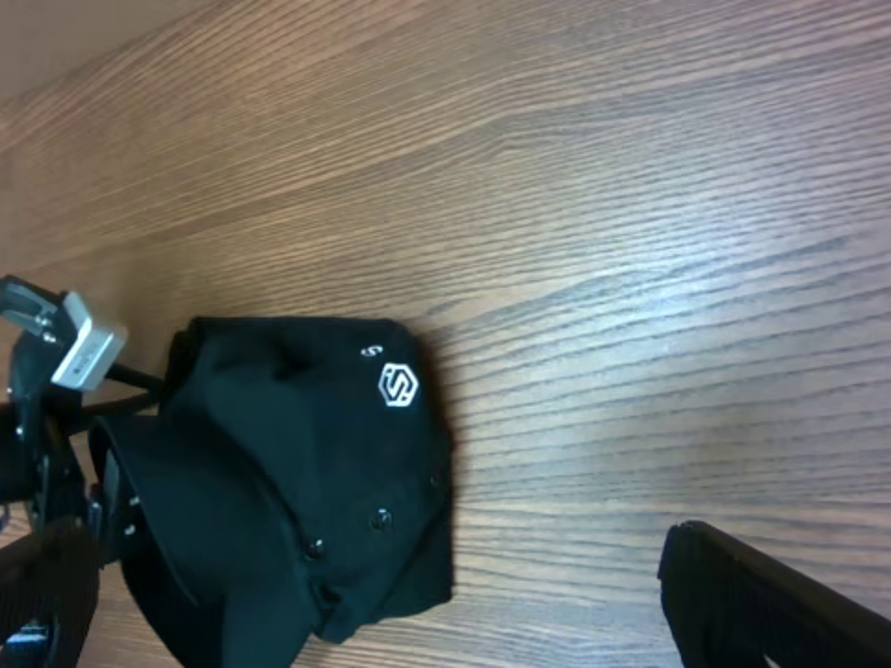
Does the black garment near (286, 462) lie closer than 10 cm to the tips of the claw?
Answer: no
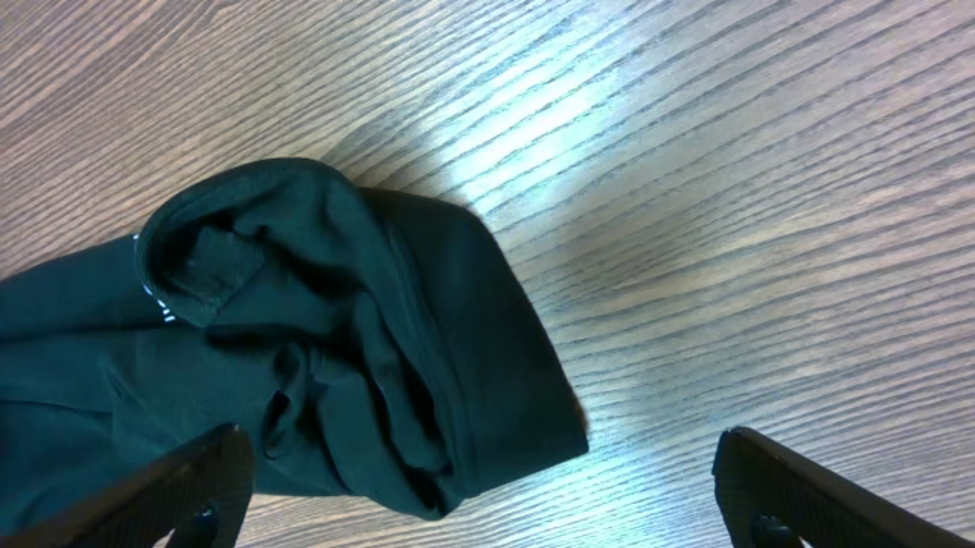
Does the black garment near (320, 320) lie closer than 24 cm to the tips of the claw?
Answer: yes
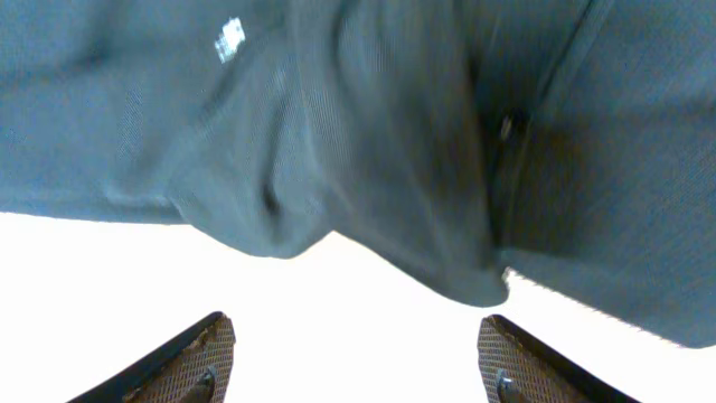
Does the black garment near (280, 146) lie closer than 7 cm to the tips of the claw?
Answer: no
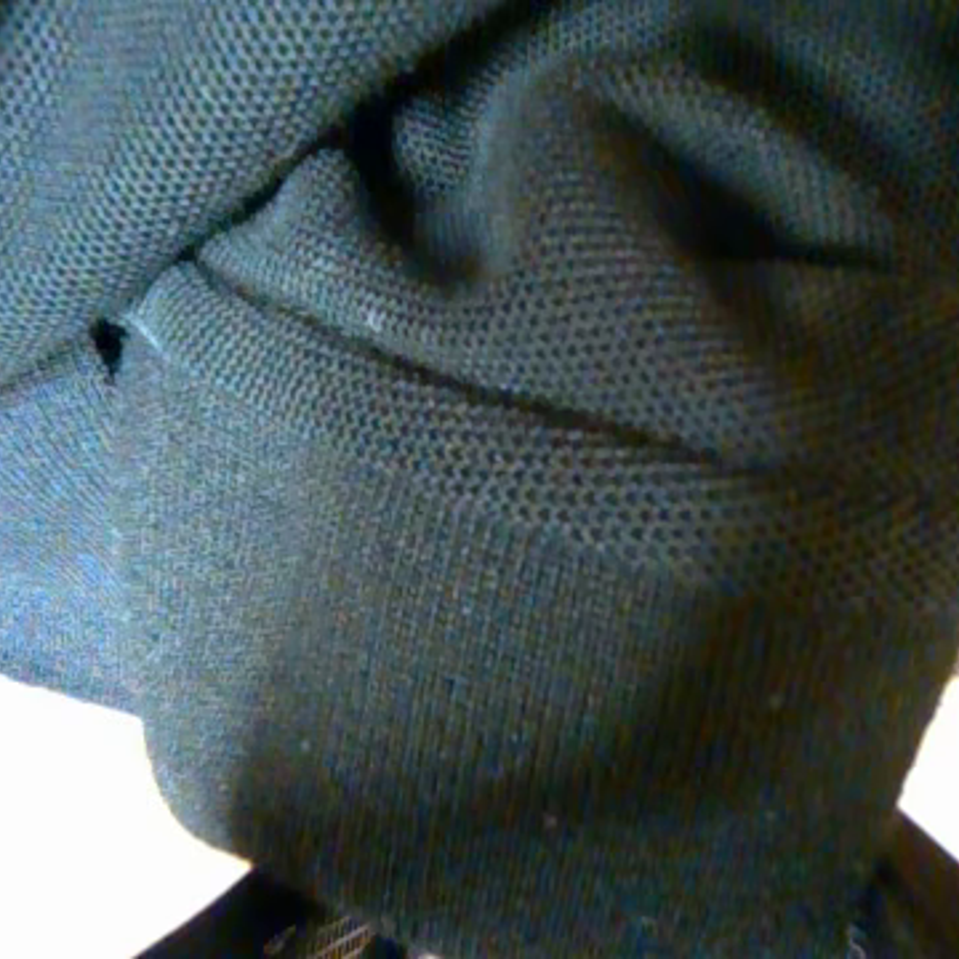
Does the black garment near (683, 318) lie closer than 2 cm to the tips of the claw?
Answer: no
